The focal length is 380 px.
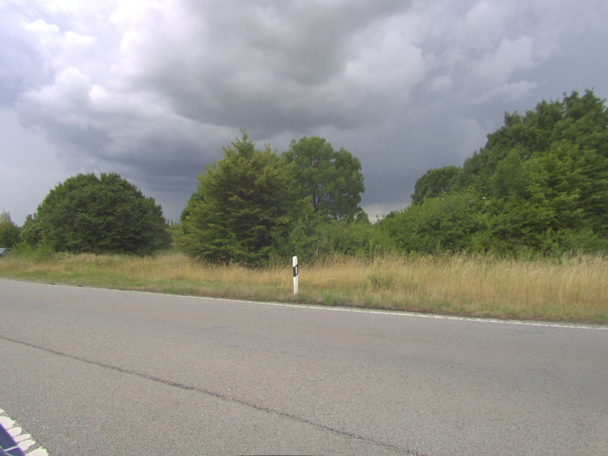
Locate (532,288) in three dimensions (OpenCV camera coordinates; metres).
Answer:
(5.49, 1.42, 9.54)

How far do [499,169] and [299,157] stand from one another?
1160cm

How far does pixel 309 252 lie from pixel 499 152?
55.1 feet

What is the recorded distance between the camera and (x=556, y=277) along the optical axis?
36.9 feet

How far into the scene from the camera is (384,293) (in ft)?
33.5

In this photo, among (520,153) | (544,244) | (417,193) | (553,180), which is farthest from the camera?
(417,193)

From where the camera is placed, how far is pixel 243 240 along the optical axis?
18.6 m

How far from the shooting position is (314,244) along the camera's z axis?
17.0m

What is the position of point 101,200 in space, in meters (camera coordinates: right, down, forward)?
(-16.16, -2.14, 29.28)

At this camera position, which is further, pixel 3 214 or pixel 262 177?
pixel 3 214

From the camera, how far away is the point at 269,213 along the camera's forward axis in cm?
1837

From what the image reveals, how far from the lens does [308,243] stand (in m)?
16.3

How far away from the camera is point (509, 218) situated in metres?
19.2

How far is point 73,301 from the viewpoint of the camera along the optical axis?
29.3 ft

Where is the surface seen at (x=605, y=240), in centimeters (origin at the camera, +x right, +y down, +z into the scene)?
(1254, 50, 1662)

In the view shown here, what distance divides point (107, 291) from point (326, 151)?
55.7 ft

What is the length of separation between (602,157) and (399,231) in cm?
1128

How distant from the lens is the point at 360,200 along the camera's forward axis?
2643 centimetres

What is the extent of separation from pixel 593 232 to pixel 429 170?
28926 mm

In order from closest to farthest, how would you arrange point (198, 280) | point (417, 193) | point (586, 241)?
point (198, 280) < point (586, 241) < point (417, 193)

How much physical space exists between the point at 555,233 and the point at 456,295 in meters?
13.0

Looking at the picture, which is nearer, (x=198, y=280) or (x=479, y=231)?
(x=198, y=280)

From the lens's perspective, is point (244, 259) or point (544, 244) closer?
point (244, 259)
